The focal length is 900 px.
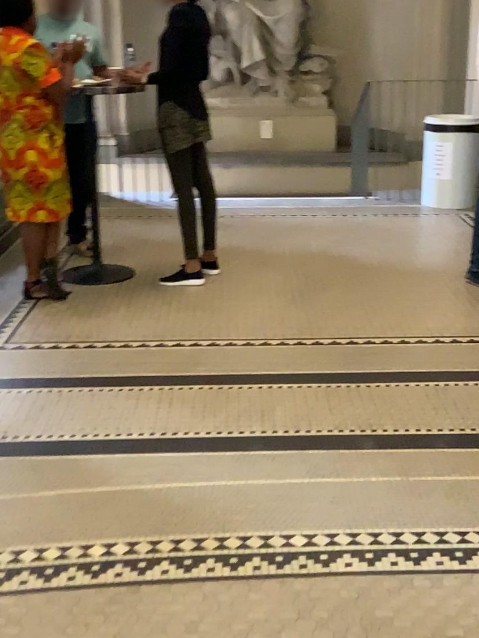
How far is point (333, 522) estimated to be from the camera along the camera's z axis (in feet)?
8.76

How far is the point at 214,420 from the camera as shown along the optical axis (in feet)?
11.1

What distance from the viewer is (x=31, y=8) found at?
4439 mm

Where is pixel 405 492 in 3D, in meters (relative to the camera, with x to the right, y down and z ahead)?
(0.51, 0.53, 2.82)

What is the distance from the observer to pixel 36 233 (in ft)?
15.5

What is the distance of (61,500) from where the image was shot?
2.83 m

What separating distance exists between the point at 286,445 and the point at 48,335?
161 cm

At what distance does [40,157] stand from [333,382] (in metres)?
1.91

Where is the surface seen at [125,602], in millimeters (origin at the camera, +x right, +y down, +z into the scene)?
(-288, 717, 2367)

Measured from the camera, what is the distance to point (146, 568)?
8.19 feet

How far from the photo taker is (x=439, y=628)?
7.36 ft

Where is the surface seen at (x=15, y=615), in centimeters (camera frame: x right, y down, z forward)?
(-55, 73, 232)

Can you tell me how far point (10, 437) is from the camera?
10.7 feet

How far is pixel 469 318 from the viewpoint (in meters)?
4.45
